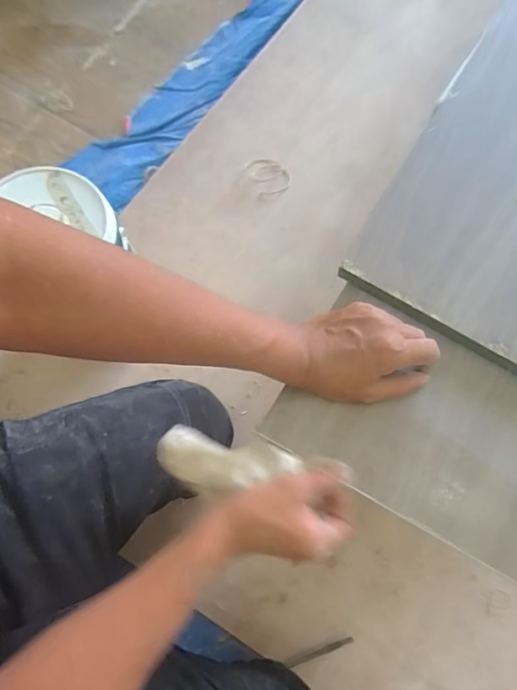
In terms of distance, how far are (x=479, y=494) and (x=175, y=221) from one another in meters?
0.698

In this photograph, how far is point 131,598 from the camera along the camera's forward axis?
0.299 m

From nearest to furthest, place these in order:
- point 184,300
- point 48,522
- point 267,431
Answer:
1. point 184,300
2. point 267,431
3. point 48,522

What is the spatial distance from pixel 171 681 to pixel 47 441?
28.6 centimetres

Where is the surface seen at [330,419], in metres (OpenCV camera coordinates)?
(0.074, 0.077, 0.398)

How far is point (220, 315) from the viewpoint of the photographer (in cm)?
32.5

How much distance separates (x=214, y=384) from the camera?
72.3cm

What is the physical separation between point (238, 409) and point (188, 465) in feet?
0.929

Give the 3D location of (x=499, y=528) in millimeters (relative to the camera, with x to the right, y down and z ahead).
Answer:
(228, 173, 340)

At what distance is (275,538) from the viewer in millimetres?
321

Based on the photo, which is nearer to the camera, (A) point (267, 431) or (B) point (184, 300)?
(B) point (184, 300)

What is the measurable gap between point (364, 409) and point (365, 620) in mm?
388

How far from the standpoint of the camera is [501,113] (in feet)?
1.547

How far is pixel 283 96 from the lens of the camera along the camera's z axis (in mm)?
918

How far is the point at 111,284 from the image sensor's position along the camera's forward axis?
0.272 meters

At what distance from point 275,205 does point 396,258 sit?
1.510ft

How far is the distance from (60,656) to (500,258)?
1.674 feet

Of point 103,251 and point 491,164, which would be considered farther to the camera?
point 491,164

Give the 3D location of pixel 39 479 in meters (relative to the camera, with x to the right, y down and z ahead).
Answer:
(-0.227, 0.149, 0.458)

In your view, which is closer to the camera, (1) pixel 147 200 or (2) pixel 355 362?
(2) pixel 355 362

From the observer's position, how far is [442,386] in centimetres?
39.3

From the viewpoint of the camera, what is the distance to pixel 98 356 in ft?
0.993

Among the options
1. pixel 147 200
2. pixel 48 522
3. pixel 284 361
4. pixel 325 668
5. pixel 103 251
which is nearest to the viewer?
pixel 103 251
